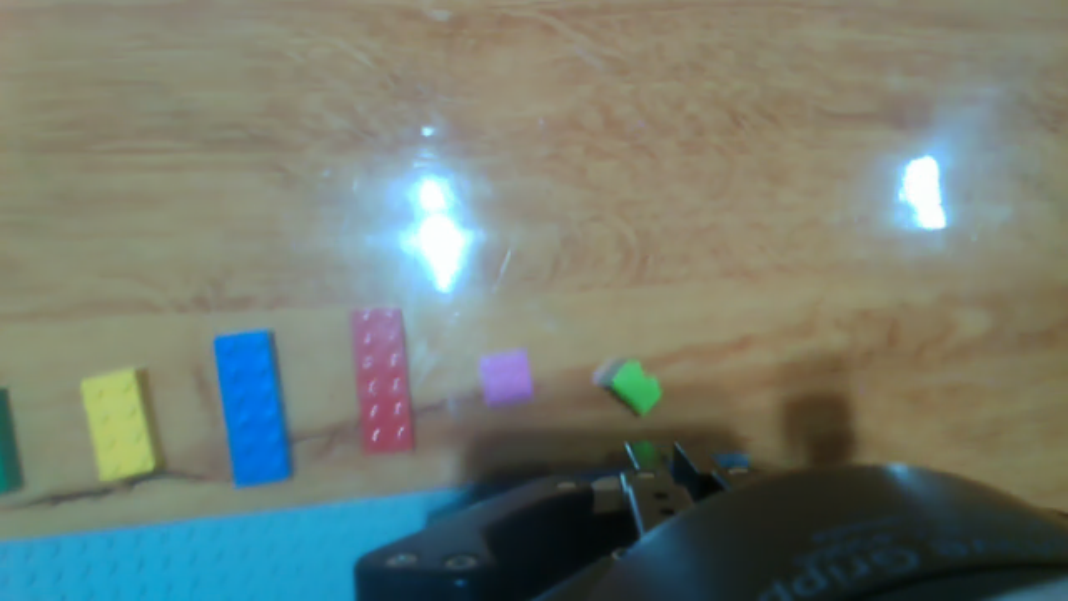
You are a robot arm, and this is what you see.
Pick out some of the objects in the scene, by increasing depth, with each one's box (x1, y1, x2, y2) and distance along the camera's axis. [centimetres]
1. green lego brick: [0, 389, 23, 494], 23.1 cm
2. yellow lego brick: [82, 369, 160, 481], 23.2 cm
3. blue lego brick: [215, 331, 292, 487], 23.9 cm
4. red lego brick: [352, 309, 414, 454], 24.4 cm
5. light blue lego baseplate: [0, 491, 461, 601], 24.4 cm
6. purple lego brick: [479, 349, 532, 407], 24.9 cm
7. green lego brick: [611, 361, 662, 416], 24.9 cm

